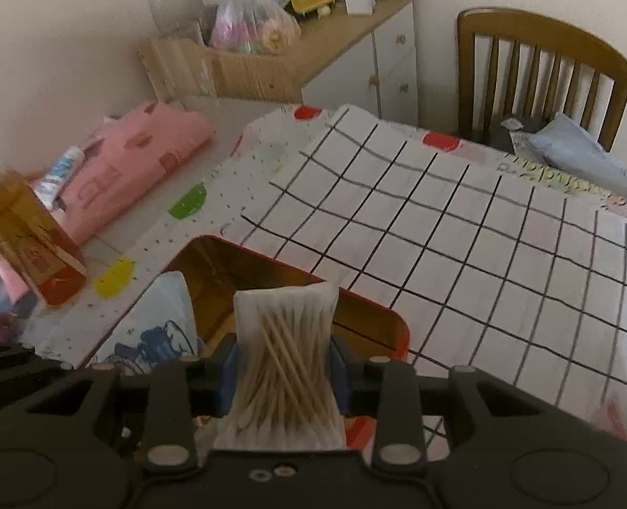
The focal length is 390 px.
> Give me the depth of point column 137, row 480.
about 4.8 cm
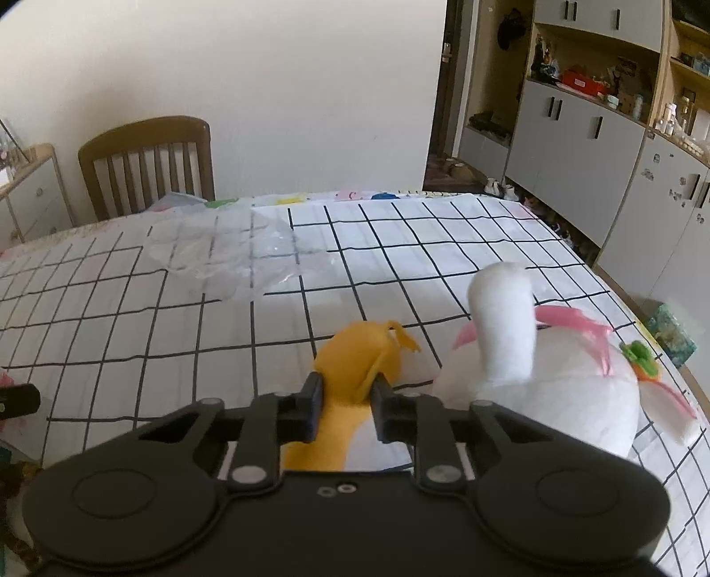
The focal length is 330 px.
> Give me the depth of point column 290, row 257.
about 27.4 cm
